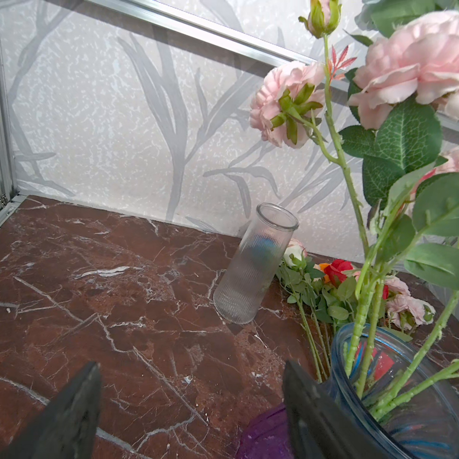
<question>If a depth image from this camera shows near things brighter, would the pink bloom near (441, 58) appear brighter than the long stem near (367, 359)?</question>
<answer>yes</answer>
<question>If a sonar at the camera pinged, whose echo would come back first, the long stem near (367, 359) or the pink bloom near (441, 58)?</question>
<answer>the pink bloom</answer>
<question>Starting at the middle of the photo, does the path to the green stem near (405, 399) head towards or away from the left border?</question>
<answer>away from</answer>
